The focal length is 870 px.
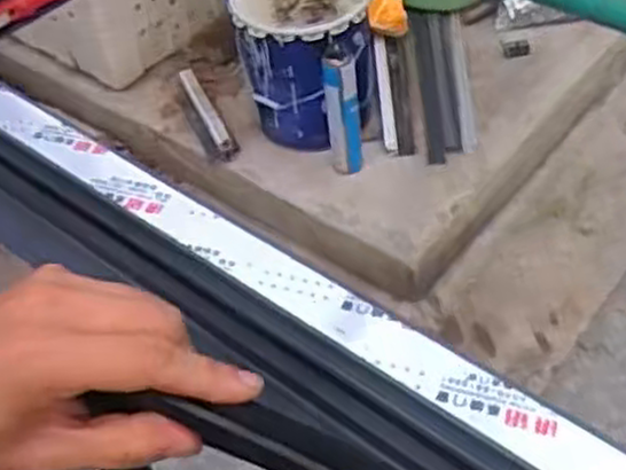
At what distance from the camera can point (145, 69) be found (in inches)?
82.30

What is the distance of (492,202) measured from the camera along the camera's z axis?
186.7 centimetres

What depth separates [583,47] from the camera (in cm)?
200.0

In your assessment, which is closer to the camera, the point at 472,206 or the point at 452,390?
the point at 452,390

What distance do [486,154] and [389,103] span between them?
0.799 feet

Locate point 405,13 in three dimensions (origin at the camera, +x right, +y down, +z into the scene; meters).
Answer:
(0.227, -0.545, 2.100)

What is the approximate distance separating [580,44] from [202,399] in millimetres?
1857

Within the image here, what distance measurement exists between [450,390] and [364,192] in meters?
1.538

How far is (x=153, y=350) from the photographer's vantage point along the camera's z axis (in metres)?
0.345

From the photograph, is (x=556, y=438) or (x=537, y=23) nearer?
(x=556, y=438)

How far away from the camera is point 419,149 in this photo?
191.8 cm

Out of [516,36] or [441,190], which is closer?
[441,190]

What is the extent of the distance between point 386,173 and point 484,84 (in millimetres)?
392

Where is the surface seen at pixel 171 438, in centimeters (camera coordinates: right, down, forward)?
(-5.6, 8.0, 36.2)

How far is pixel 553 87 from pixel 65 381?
1.839m

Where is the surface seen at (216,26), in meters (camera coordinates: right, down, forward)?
(-0.234, -0.505, 2.096)

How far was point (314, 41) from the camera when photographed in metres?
1.692

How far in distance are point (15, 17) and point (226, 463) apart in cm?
108.9

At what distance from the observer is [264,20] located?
1751 mm

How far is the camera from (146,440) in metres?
0.360

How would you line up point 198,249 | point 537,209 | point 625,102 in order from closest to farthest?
1. point 198,249
2. point 537,209
3. point 625,102

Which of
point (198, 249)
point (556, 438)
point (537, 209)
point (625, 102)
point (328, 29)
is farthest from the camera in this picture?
point (625, 102)

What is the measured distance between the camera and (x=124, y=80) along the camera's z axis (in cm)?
210.2
